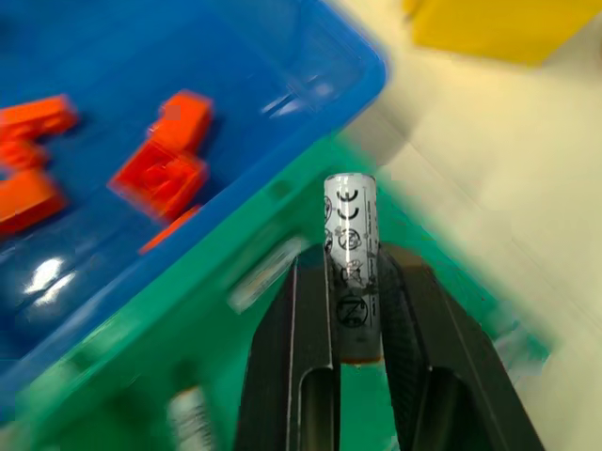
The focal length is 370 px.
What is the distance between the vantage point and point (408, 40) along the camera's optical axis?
0.27 metres

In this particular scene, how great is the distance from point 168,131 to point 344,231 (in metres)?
0.15

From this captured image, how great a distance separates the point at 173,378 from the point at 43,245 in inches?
3.67

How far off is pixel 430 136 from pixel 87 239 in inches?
8.45

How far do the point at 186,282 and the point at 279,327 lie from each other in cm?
6.9

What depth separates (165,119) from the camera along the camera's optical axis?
0.667 feet

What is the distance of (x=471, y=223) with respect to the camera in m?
0.23

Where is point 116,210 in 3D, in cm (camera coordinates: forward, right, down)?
(19.3, -9.5, -0.8)

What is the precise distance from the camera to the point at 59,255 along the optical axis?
0.605ft

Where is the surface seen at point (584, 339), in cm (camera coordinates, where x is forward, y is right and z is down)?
(22.5, 17.7, 7.0)

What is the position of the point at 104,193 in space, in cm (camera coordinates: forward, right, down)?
(19.5, -10.2, -1.7)

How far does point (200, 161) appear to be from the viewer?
207 mm

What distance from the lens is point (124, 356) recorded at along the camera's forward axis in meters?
0.13

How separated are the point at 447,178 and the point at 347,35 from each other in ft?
0.36

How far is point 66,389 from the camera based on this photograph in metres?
0.11

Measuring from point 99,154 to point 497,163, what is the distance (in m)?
0.25

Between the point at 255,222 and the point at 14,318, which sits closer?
the point at 255,222

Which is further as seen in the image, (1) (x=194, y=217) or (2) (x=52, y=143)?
(2) (x=52, y=143)

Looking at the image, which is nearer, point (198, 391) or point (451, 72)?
point (198, 391)

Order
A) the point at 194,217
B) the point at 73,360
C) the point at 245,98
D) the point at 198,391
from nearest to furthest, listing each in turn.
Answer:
the point at 73,360
the point at 194,217
the point at 198,391
the point at 245,98

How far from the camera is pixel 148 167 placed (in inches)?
7.78

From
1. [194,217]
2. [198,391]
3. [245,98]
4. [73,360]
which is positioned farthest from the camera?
[245,98]

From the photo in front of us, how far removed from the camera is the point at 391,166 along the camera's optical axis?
0.23 meters
